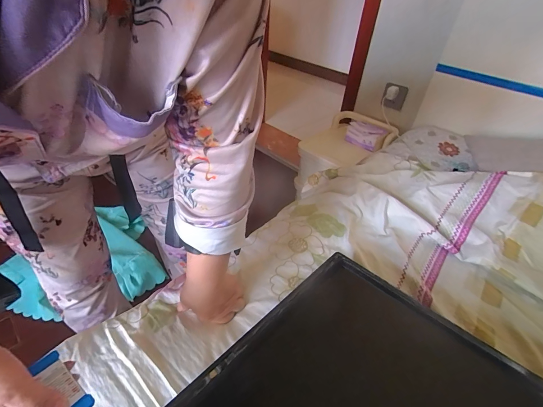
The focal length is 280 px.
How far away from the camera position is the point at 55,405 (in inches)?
10.08

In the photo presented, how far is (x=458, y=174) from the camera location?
2.440 feet

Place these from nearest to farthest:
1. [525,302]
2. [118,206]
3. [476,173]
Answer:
[525,302] → [476,173] → [118,206]

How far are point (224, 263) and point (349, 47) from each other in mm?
2282

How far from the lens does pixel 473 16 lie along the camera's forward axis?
821mm

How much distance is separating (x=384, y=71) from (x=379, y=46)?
96 millimetres

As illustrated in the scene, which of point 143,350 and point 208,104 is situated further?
point 143,350

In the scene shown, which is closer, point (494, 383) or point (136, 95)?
point (136, 95)

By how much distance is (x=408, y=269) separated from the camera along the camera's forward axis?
540 millimetres

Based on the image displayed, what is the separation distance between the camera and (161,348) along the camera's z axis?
403 millimetres

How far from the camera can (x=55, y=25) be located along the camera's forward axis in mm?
167

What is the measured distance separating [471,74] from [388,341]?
0.912 meters

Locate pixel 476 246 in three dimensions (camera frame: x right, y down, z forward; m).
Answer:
(0.428, 0.091, 0.589)

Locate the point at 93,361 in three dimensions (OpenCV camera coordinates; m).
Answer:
(-0.242, 0.215, 0.383)

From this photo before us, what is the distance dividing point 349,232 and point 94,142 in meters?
0.487

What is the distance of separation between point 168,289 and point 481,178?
29.62 inches

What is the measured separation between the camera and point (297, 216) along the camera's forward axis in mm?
653

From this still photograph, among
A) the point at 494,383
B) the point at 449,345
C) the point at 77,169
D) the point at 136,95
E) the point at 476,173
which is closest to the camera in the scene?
the point at 136,95

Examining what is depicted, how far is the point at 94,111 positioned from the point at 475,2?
1.071 m

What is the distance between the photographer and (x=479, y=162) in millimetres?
764

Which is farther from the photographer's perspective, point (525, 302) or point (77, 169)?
point (525, 302)

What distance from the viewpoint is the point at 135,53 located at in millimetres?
221

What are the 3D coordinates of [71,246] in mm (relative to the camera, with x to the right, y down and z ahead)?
(-388, 84, 547)
